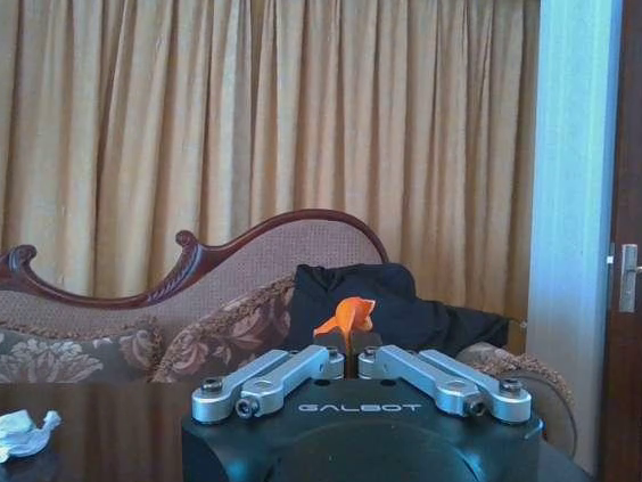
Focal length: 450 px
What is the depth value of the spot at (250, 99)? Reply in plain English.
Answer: Somewhere near 2.23 m.
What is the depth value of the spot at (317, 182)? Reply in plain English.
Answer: Somewhere near 2.31 m.
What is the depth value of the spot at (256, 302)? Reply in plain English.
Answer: Somewhere near 1.46 m.
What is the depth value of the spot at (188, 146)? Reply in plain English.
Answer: Somewhere near 2.16 m.
